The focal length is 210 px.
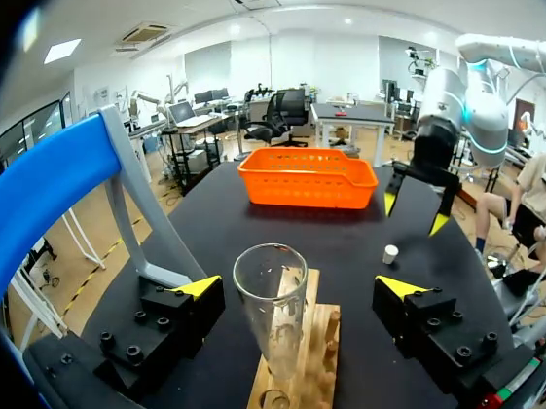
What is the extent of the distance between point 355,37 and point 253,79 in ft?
9.173

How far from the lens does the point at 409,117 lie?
3.324 meters

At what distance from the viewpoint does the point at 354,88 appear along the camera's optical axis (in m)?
4.099

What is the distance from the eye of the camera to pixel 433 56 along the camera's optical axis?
2946 millimetres

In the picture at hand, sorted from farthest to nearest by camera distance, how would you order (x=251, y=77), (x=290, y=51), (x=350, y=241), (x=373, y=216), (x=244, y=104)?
(x=251, y=77)
(x=290, y=51)
(x=244, y=104)
(x=373, y=216)
(x=350, y=241)

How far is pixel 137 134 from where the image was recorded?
235.3 centimetres

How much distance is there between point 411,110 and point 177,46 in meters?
5.756

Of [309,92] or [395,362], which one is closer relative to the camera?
[395,362]

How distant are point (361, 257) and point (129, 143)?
0.362 m

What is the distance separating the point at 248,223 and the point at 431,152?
359 millimetres

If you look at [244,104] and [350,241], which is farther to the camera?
[244,104]

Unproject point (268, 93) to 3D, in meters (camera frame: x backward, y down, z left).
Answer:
(-4.107, -2.432, 0.161)

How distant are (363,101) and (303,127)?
1.855 meters

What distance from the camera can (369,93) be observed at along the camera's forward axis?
408.5 cm

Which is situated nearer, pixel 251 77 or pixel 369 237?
pixel 369 237

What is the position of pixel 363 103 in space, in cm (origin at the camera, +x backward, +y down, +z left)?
(-413.6, -240.8, -208.3)

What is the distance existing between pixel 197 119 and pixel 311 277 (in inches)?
87.61

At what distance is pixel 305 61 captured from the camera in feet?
13.282

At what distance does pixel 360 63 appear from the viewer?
3743 mm

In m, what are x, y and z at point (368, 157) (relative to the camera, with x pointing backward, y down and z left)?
(-2.768, -0.704, -1.396)

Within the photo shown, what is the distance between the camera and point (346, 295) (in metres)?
0.256

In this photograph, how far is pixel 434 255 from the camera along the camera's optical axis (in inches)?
11.04

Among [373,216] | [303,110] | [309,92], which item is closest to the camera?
[373,216]
